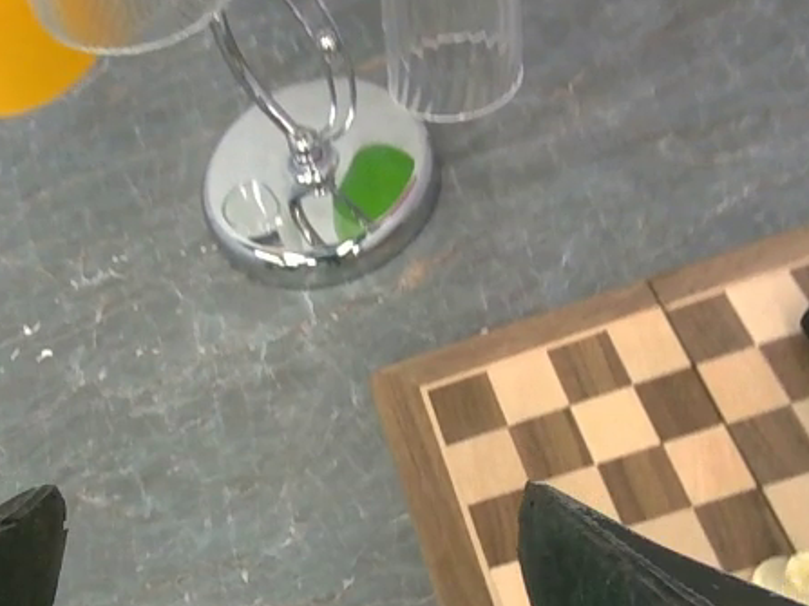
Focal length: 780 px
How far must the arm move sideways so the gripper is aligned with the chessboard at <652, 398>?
right 6.4 in

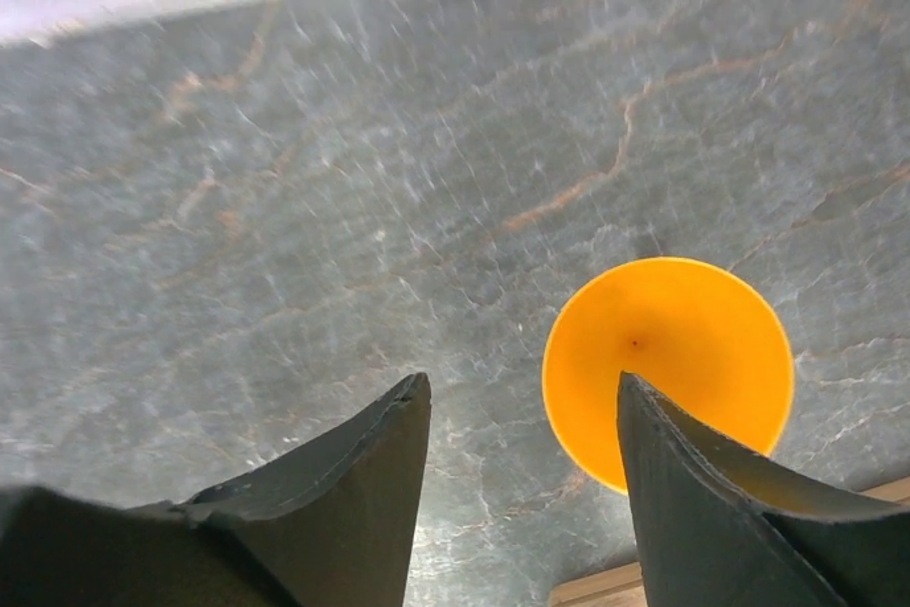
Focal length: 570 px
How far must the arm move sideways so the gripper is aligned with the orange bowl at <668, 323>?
right 2.1 in

